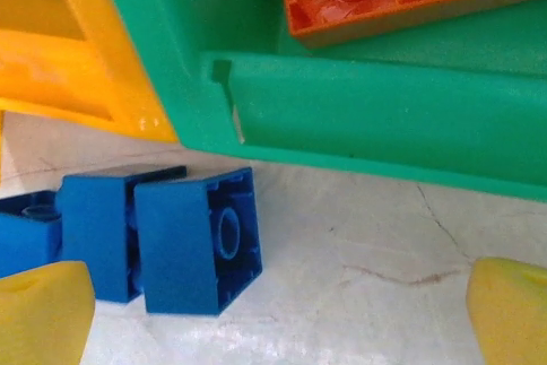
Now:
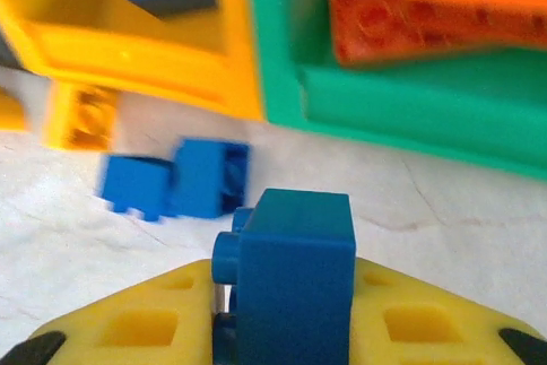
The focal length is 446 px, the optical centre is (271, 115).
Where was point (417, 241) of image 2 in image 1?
[442, 302]
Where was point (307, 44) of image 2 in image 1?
[233, 8]
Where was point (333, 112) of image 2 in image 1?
[284, 128]
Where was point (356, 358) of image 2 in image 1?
on the gripper
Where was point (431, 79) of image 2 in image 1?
[448, 49]
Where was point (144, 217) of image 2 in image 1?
hidden
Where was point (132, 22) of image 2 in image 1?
[8, 0]
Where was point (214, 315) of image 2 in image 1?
on the gripper
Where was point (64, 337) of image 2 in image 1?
on the gripper
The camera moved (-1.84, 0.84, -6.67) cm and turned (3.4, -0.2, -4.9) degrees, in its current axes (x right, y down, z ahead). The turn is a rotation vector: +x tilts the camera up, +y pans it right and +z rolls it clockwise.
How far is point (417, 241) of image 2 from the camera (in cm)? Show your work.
Match in image 1: (442, 302)
Lens distortion: small
Corrected for the turn = (442, 302) rotated by (-3.4, 0.2, 4.9) degrees = (430, 349)
Disparity in y = 349 - 241 = 108 px
Pixels from centre = 349 - 115 = 234 px
Depth = (focal length × move down - pixels from centre × move ahead) / disparity = (446 × 0.84 - 234 × (-6.67)) / 108 = (374.64 - (-1560.78)) / 108 = 1935.42 / 108 = 17.9 cm
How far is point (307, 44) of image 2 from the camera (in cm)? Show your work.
Match in image 1: (233, 8)
Lens distortion: small
Corrected for the turn = (233, 8) rotated by (-3.4, 0.2, 4.9) degrees = (243, 33)
Disparity in x = 243 - 307 = -64 px
Pixels from centre = 243 - 271 = -28 px
Depth = (focal length × move right - pixels from centre × move ahead) / disparity = (446 × (-1.84) - (-28) × (-6.67)) / (-64) = (-820.64 - 186.76) / (-64) = -1007.4 / (-64) = 15.7 cm
